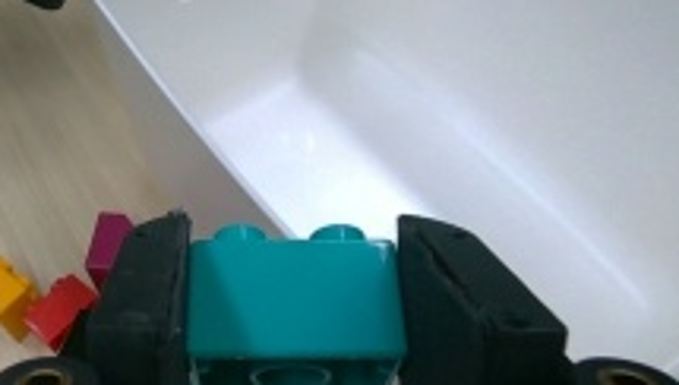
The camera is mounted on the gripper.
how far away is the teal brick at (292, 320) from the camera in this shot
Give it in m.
0.094 metres.
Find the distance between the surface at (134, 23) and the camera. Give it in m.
0.316 metres.
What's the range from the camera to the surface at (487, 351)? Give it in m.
0.075 metres.
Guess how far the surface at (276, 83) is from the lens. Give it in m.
0.406 metres.
